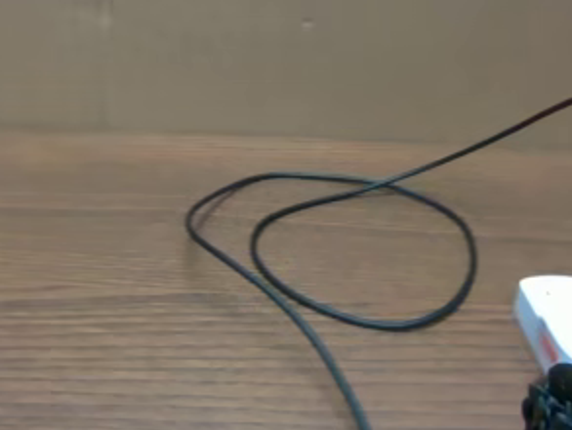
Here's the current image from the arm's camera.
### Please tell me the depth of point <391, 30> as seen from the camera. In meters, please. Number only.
0.582

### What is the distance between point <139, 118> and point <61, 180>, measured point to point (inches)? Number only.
4.9

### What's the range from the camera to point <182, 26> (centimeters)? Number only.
58.0

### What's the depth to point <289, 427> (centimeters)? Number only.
32.3

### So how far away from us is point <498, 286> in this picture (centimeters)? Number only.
43.4

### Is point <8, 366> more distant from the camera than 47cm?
no

